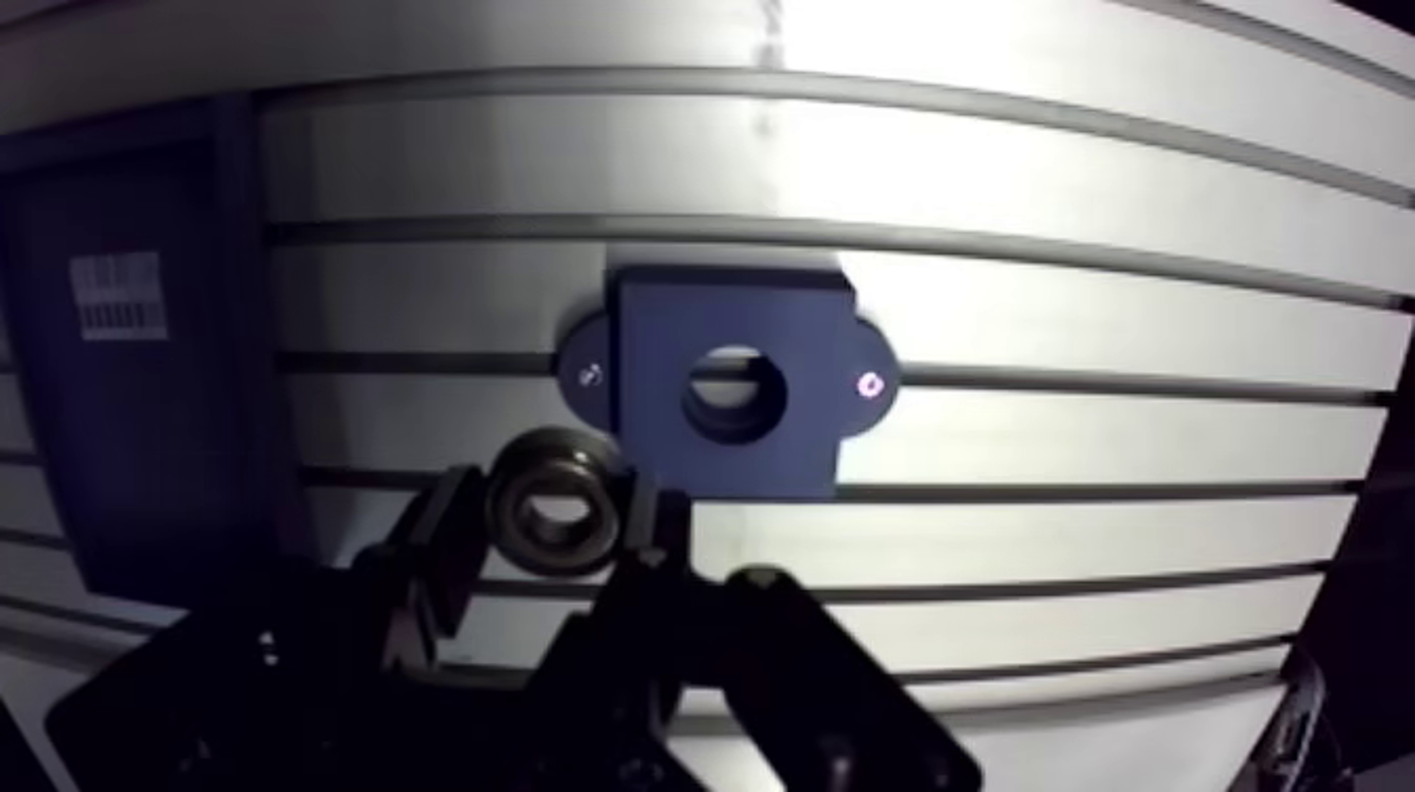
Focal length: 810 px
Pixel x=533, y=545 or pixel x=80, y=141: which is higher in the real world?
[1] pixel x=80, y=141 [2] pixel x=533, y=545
2
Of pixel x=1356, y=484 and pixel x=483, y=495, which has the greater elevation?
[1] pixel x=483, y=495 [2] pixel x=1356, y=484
1
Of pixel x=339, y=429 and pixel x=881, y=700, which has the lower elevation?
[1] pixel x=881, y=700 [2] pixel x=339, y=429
2
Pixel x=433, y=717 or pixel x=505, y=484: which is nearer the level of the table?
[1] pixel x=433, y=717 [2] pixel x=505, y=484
2
